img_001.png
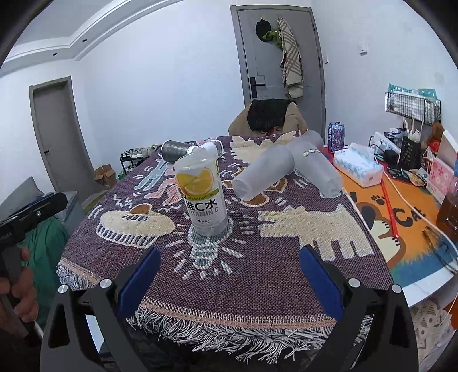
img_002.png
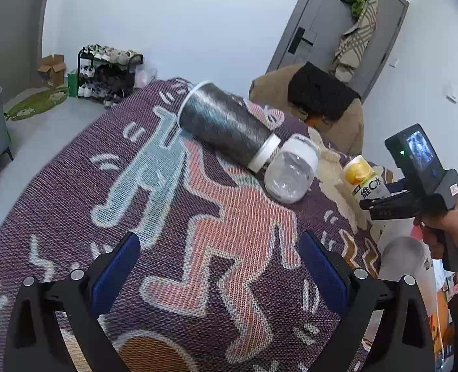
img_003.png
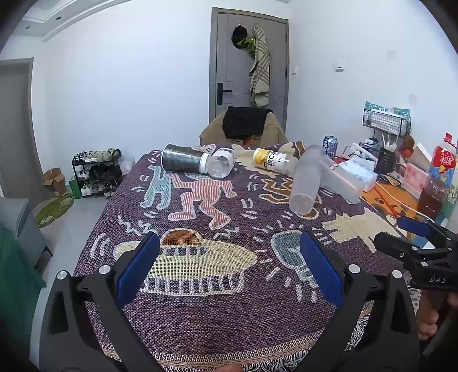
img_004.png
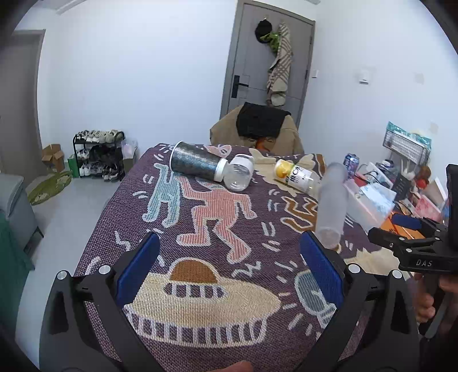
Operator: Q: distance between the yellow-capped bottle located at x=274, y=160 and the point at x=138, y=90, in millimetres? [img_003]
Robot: 1706
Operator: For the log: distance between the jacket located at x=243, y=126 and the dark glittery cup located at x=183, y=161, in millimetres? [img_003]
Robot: 734
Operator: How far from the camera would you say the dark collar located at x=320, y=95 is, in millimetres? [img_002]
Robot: 771
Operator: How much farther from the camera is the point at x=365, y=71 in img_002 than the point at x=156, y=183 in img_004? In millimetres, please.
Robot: 776
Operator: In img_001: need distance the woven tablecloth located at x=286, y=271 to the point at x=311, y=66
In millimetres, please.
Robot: 2005
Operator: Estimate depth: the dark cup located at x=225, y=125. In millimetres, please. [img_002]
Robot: 256
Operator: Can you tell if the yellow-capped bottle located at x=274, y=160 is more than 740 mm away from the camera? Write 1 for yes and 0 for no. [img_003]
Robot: 0
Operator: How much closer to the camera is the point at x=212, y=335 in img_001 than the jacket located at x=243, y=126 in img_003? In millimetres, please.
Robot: 973
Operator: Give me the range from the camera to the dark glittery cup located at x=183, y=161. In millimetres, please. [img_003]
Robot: 501
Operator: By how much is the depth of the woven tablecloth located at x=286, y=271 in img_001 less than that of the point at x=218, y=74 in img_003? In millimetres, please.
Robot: 1360
